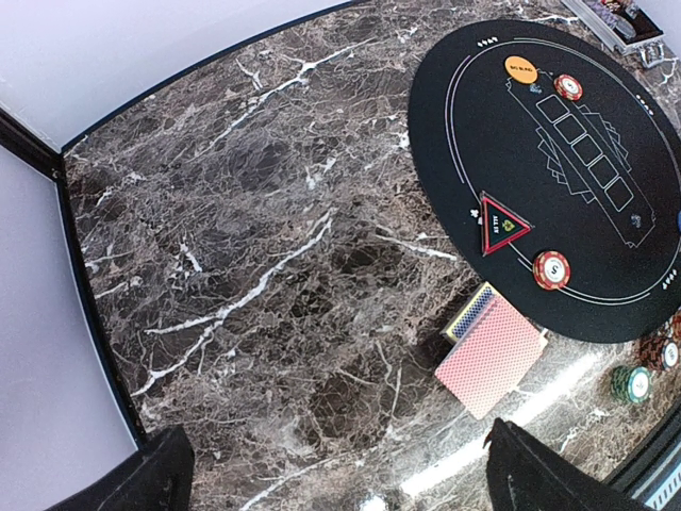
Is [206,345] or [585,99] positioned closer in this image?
[206,345]

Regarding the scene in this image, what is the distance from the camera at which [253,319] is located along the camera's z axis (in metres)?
0.346

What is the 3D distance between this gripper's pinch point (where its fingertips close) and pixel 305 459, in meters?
0.260

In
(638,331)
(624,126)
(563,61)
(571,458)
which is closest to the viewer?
(571,458)

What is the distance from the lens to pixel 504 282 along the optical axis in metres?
0.342

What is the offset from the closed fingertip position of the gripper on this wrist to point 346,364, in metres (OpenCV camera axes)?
(0.012, 0.047, 0.240)

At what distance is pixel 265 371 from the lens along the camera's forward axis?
0.333 m

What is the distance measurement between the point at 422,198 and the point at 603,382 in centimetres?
29.4

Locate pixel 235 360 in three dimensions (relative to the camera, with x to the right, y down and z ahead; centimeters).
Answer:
(-9.3, 10.0, 33.7)

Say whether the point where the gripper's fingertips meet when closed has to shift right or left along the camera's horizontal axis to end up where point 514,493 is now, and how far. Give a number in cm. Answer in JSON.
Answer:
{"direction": "right", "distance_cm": 4.7}

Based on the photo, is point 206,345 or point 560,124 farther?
point 560,124

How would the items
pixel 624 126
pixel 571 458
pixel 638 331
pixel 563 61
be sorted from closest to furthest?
pixel 571 458, pixel 638 331, pixel 624 126, pixel 563 61

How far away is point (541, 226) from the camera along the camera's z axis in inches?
13.99

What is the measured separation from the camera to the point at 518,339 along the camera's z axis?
0.296 meters

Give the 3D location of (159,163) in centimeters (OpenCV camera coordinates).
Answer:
(-20.6, -11.1, 39.4)

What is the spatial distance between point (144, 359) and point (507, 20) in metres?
0.674

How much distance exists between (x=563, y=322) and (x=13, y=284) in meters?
0.584

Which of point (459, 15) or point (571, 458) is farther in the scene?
point (459, 15)

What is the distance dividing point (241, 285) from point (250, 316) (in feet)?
0.106

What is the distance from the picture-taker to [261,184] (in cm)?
38.1

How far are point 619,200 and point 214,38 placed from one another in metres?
0.577

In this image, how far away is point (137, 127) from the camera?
16.13 inches

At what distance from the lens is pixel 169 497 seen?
0.078 meters

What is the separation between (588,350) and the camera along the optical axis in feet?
1.054

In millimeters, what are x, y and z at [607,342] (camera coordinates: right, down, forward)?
(308, 95, 319)

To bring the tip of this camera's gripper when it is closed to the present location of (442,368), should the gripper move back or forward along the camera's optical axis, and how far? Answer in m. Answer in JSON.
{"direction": "forward", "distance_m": 0.202}

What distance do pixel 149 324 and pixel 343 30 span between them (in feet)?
1.455
